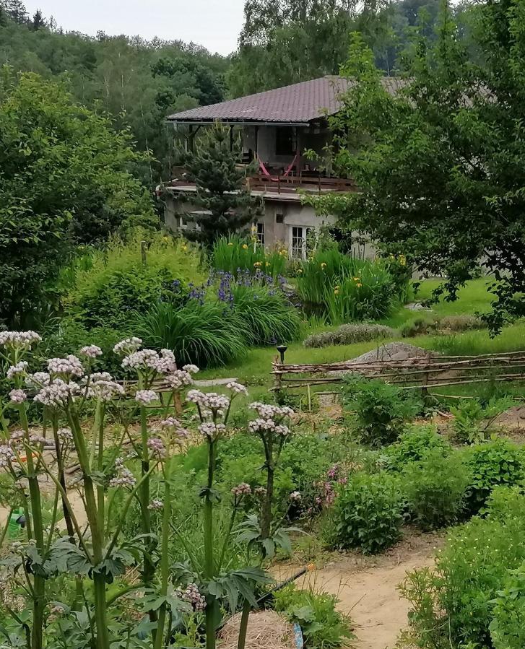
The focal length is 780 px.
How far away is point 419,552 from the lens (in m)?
5.22

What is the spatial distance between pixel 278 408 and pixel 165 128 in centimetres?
4599

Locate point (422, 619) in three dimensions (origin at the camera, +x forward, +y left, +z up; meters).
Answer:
(3.88, -0.80, -1.47)

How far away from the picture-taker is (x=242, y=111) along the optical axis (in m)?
30.1

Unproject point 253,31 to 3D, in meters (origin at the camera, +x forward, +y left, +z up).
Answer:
(41.23, 0.46, 15.56)

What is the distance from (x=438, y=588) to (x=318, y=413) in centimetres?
468

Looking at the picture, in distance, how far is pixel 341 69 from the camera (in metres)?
10.6

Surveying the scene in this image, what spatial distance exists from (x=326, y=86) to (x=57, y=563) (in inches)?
1230

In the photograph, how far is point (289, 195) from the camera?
25768mm

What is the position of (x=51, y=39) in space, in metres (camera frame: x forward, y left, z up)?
(60.63, 16.46, 22.26)

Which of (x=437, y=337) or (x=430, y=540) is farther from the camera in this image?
(x=437, y=337)

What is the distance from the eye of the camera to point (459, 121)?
30.0 feet

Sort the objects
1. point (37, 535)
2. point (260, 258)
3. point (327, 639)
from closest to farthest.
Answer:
point (37, 535), point (327, 639), point (260, 258)

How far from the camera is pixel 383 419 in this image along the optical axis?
293 inches

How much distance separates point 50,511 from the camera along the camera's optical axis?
4956 millimetres

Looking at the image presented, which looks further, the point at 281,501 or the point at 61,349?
the point at 61,349

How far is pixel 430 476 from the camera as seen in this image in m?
5.36

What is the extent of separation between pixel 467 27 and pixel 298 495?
9.32 metres

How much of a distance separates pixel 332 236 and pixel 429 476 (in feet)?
45.5

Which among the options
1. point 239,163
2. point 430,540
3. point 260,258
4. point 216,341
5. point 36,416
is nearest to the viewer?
point 430,540

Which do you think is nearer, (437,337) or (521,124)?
(521,124)

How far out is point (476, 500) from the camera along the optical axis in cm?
569

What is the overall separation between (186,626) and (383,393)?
4612 millimetres
